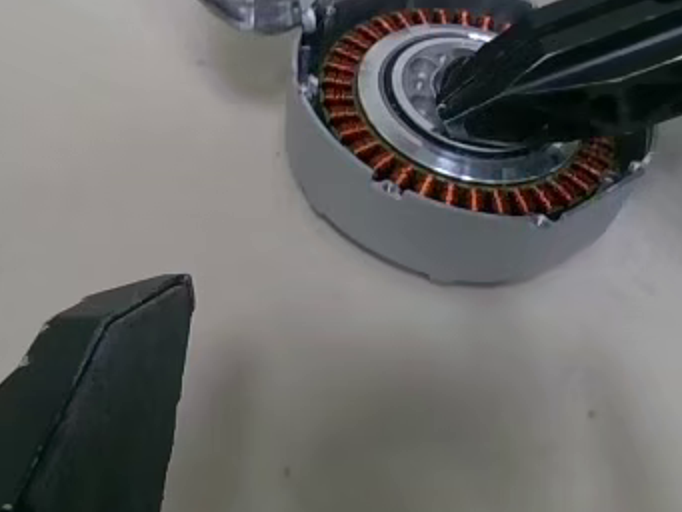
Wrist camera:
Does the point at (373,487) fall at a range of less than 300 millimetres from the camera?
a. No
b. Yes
b.

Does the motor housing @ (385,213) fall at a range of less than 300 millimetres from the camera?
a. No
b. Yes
b.

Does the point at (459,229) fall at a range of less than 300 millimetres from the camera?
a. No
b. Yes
b.

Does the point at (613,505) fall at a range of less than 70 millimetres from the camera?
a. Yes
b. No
b.

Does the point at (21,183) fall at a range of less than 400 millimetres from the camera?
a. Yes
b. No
a.

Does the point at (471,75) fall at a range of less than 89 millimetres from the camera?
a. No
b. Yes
a.

